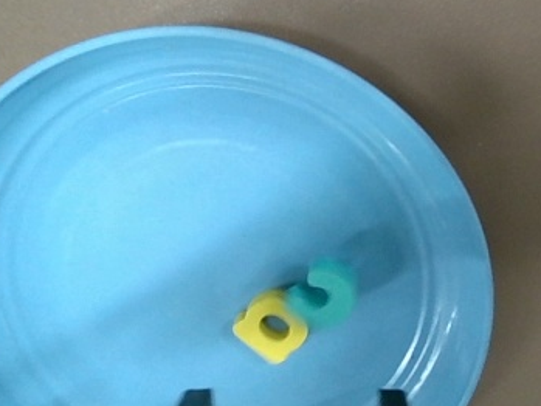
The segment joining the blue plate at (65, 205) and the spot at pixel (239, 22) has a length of 4 inches.
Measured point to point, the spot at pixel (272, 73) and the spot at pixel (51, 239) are 4 inches apart.
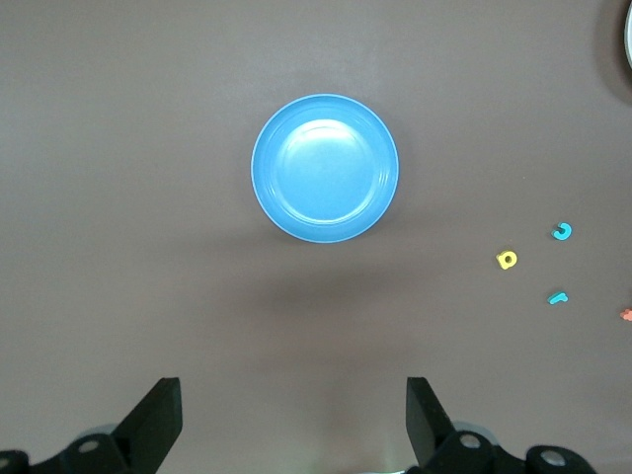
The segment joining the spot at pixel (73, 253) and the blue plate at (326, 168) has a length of 16 inches.
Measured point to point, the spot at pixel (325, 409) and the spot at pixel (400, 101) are 19 inches apart.
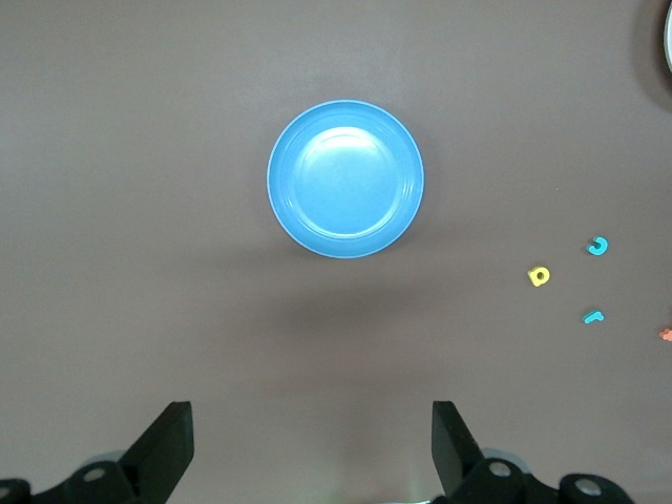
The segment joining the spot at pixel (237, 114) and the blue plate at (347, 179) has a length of 6 inches.
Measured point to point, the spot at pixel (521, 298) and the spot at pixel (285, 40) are 18 inches apart.
